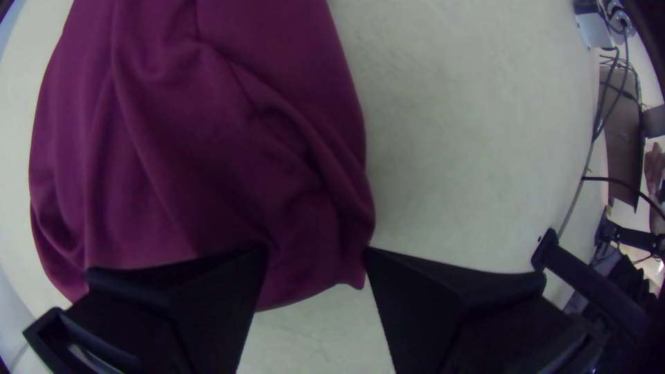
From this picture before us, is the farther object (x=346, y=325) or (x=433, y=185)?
(x=346, y=325)

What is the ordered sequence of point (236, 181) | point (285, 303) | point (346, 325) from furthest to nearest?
point (346, 325) → point (285, 303) → point (236, 181)

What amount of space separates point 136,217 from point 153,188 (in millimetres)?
26

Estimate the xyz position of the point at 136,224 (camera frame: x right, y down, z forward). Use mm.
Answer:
(-105, 19, 111)

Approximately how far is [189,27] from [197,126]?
0.175 ft

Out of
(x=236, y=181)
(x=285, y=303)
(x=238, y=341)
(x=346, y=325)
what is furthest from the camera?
(x=346, y=325)

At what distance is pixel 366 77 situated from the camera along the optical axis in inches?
4.30

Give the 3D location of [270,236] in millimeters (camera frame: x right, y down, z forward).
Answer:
(-23, 23, 118)

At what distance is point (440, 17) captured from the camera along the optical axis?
100 mm

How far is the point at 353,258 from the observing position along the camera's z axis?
0.13 metres

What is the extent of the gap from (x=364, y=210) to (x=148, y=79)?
12.9 cm

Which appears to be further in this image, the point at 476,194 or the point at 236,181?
the point at 476,194

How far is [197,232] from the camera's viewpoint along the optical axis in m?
0.11

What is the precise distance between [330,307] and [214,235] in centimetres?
8.9

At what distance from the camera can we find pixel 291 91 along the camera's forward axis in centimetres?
10.2

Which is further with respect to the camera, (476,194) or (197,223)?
(476,194)

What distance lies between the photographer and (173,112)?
0.10 metres

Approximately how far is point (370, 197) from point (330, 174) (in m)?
0.03

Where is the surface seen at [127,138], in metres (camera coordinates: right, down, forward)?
(-0.102, -0.029, 0.098)

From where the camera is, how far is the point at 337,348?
6.37 inches

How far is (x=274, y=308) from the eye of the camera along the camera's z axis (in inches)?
5.21

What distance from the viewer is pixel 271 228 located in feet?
0.38

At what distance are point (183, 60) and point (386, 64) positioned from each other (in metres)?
0.10
